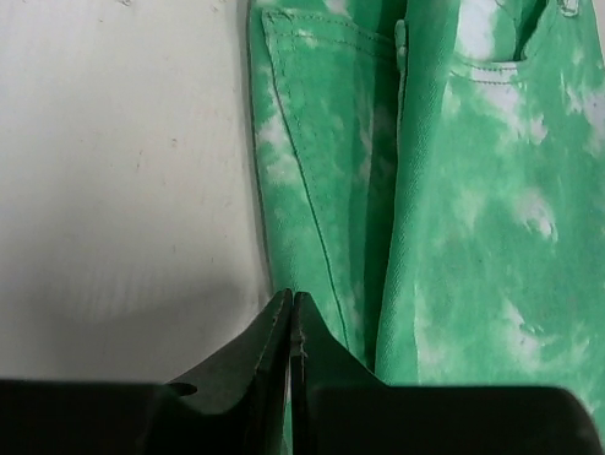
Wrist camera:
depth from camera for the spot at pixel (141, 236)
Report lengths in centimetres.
14.6 cm

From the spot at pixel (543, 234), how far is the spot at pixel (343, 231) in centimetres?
11.6 cm

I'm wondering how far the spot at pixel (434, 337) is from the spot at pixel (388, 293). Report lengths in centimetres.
3.3 cm

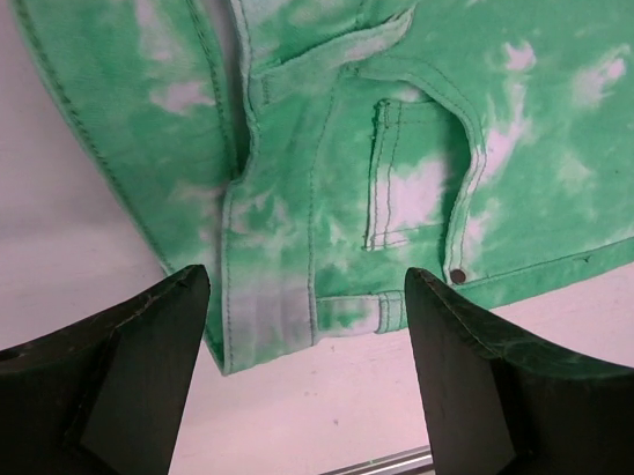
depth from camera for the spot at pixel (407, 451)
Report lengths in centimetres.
31.3 cm

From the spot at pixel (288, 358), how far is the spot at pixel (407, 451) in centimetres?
13.1 cm

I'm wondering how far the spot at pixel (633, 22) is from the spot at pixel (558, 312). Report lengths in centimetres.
17.2 cm

